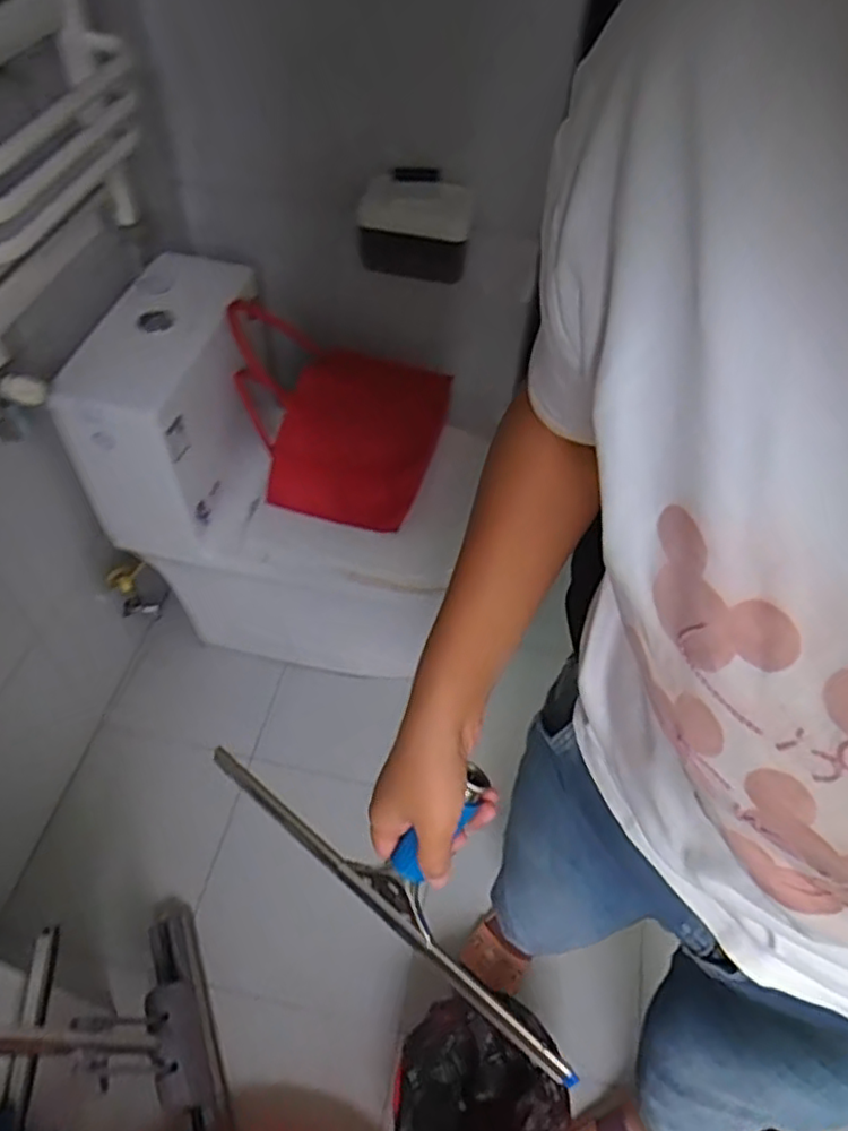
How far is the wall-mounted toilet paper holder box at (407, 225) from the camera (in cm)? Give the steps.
Edge pixels: (414, 166), (414, 279)
Physical span: about 19.5 cm
Span in the image = 279 - 166 = 113 px
Focal length: about 730 px
Distance from the camera = focal length * physical span / span in the image = 730 * 19.5 / 113 = 126.0 cm
